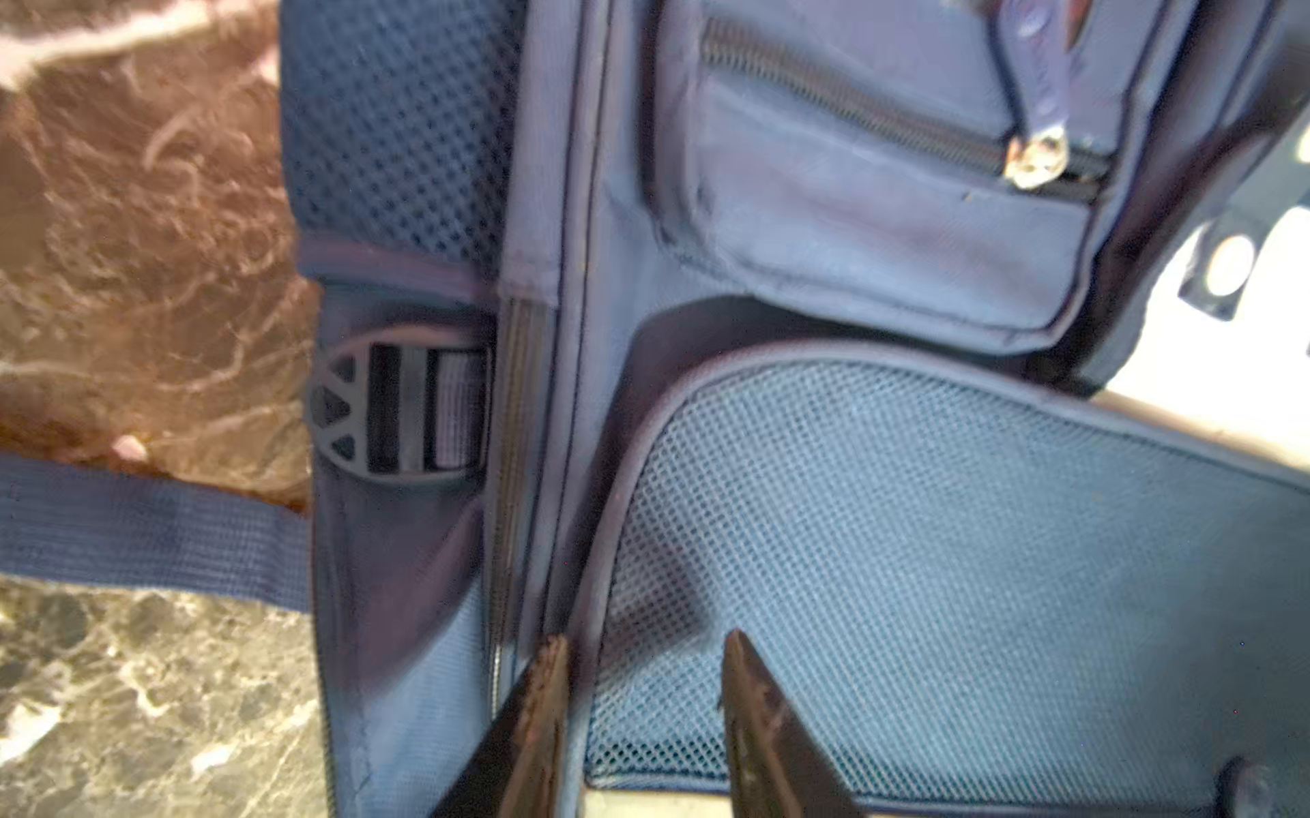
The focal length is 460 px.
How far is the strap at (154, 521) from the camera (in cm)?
11.3
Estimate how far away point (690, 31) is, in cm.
8.3
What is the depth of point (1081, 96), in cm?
10.9
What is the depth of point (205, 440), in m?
0.119
